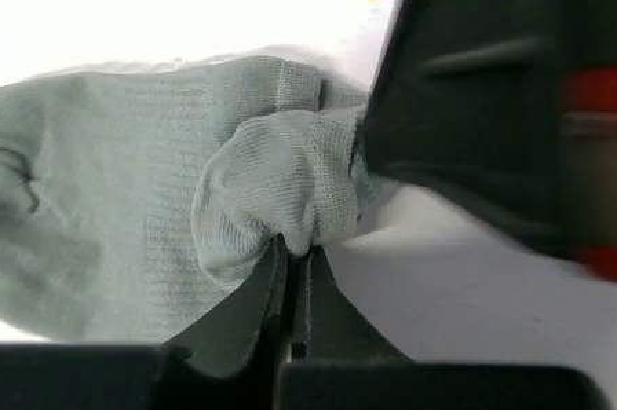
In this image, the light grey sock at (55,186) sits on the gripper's left.
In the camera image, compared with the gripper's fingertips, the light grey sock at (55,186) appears higher.
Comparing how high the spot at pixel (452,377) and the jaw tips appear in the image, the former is lower.
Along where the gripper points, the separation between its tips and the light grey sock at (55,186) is 2 cm.
